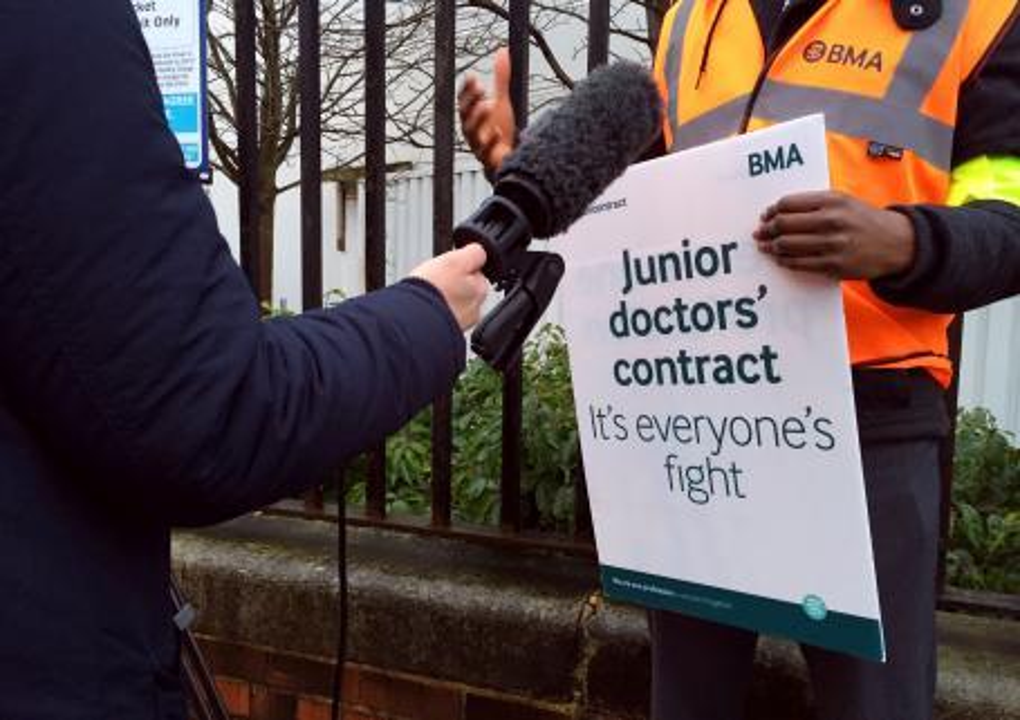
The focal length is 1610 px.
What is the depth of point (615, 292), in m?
2.041
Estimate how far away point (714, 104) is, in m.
1.983
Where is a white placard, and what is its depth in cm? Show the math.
Pixel: (720, 400)
Edges: (671, 158), (765, 629)
Size in pixels = √((765 - 671)² + (629 - 158)²) = 480 px
True size ≈ 58.0 cm
Depth = focal length × true size / size in pixels = 1610 × 58.0 / 480 = 194.5 cm
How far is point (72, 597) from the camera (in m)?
1.553
